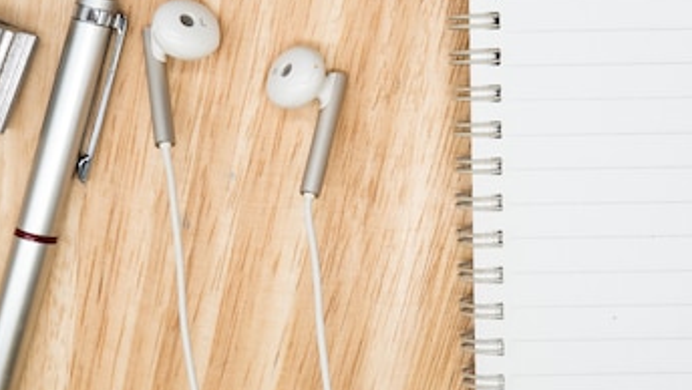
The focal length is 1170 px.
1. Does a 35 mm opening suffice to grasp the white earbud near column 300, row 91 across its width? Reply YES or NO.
YES
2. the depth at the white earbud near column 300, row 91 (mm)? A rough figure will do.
266 mm
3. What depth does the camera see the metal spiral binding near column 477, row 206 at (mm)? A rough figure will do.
269 mm
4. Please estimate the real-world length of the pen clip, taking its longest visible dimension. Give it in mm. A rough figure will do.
41 mm
